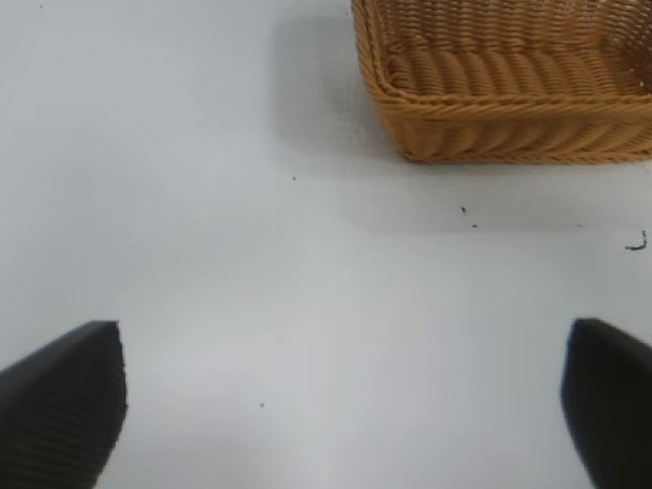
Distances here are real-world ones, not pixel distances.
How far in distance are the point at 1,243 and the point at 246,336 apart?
0.162 meters

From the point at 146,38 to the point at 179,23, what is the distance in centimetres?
3.0

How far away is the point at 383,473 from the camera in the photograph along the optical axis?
310mm

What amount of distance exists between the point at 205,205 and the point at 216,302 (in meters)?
0.073

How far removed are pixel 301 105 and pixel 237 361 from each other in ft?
0.682

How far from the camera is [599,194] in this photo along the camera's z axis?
0.419m

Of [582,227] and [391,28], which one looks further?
[391,28]

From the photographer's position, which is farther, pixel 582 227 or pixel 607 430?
pixel 582 227

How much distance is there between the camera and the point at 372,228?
39.7 centimetres

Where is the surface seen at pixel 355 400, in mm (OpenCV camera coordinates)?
(16, 82, 331)

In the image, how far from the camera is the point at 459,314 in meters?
0.362

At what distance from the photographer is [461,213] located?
1.332 ft

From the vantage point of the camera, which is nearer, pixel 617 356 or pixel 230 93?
pixel 617 356

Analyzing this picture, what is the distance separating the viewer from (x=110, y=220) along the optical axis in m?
0.397

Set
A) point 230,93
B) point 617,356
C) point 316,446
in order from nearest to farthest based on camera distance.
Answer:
point 617,356
point 316,446
point 230,93

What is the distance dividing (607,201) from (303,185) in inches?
8.11

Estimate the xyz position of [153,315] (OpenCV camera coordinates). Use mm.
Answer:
(-97, 40, 359)

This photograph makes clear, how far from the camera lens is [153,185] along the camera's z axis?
0.415m

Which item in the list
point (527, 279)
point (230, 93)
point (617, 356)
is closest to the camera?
point (617, 356)

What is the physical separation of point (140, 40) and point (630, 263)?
395mm

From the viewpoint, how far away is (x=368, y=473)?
310 millimetres

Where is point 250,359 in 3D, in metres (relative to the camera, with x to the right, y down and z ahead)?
(-0.041, 0.063, 0.345)

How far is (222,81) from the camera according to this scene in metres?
0.475
